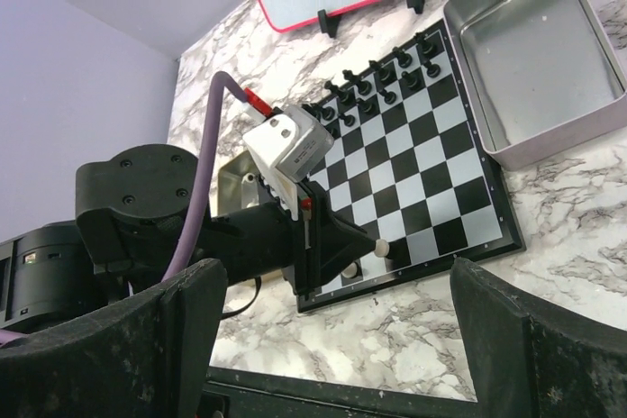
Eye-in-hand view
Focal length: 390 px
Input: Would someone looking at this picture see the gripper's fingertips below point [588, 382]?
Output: No
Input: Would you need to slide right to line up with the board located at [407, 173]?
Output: Yes
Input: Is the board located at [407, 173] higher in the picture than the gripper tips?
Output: Yes
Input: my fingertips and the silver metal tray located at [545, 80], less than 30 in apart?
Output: Yes
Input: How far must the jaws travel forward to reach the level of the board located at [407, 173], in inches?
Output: 9.2
